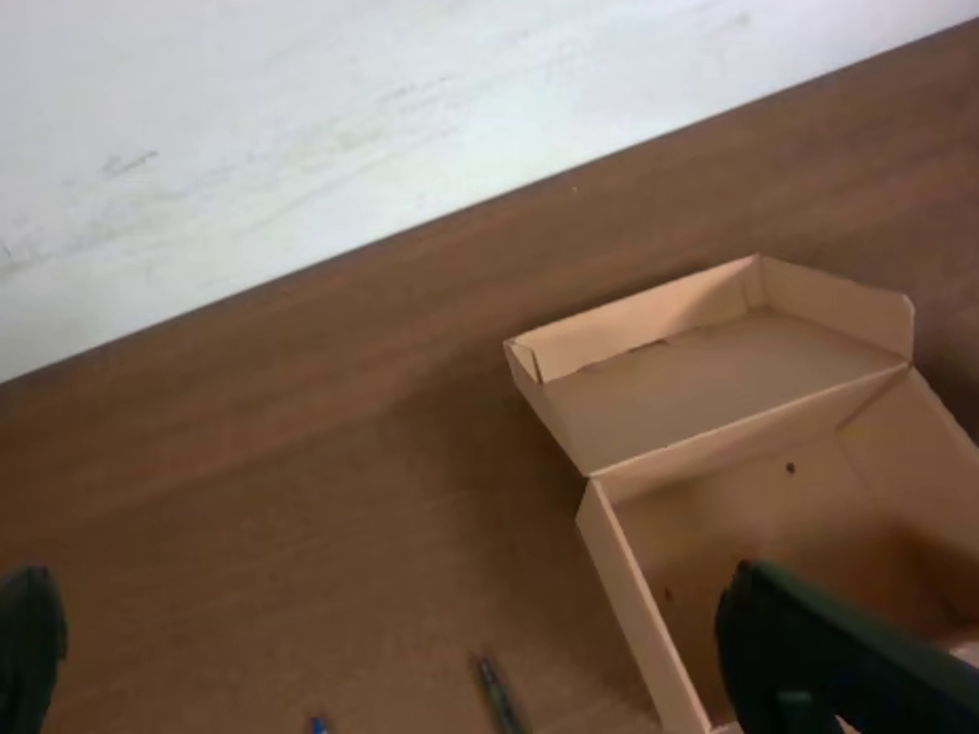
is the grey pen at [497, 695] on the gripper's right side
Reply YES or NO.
YES
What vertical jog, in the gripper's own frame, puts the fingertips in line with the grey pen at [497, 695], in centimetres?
down 30.7 cm
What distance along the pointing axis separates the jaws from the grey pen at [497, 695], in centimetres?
22.0 cm
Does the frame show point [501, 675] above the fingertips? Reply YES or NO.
NO
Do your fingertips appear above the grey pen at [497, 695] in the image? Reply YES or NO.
YES
